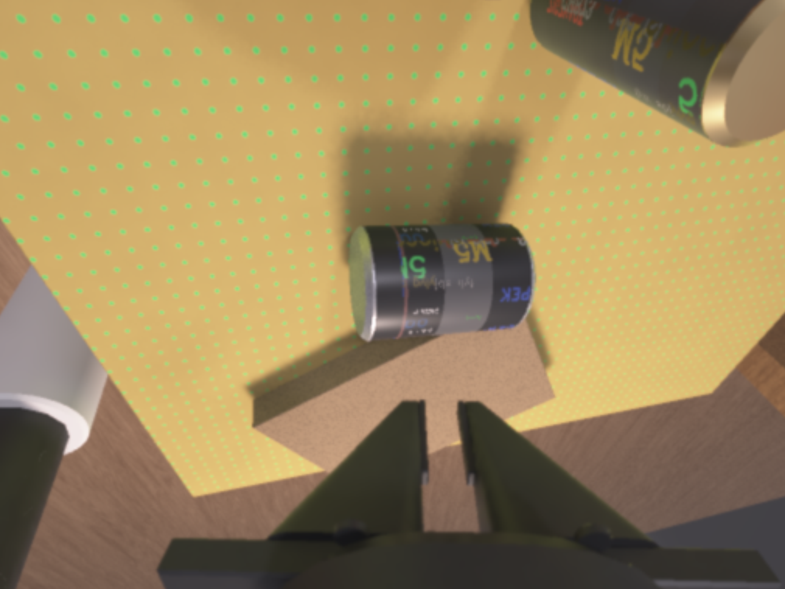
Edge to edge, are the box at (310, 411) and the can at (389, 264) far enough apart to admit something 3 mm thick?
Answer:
yep
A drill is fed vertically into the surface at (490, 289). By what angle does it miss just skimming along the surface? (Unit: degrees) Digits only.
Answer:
62
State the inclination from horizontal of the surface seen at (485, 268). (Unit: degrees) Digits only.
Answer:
49
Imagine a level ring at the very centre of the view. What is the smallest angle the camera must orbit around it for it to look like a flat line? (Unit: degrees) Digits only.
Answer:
46
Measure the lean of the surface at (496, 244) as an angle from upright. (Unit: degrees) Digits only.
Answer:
16
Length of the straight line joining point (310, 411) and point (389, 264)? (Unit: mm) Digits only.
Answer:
185
